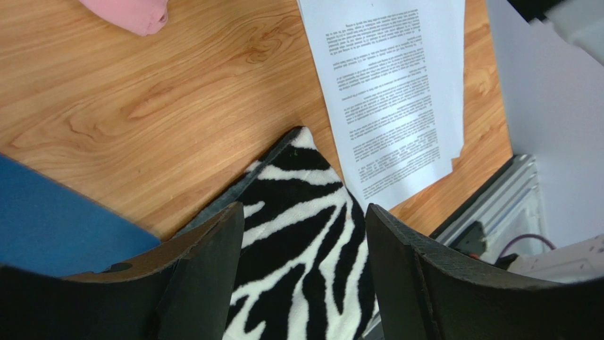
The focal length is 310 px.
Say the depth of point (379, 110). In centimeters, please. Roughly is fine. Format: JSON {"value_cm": 41}
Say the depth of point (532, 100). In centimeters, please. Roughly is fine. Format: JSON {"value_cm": 59}
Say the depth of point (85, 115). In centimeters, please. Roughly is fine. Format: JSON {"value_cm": 26}
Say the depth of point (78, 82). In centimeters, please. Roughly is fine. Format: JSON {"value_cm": 25}
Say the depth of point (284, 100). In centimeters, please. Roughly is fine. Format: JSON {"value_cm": 34}
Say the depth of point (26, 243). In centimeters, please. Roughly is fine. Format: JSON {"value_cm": 25}
